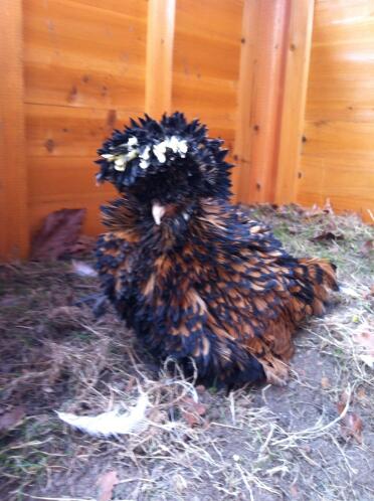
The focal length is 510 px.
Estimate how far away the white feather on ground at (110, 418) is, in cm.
44.3
